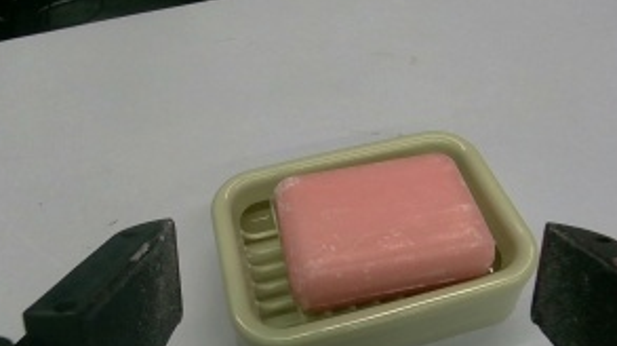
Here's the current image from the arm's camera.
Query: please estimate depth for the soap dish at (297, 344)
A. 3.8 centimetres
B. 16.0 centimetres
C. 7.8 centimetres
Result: B
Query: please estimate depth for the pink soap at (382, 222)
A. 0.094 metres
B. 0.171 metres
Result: B
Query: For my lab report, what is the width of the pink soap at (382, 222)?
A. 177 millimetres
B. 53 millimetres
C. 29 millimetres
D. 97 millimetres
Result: B
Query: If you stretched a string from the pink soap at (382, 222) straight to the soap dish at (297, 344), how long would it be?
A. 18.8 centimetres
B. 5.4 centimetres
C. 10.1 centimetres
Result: B
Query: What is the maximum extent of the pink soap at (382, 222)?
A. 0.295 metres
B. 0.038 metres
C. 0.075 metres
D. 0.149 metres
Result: C
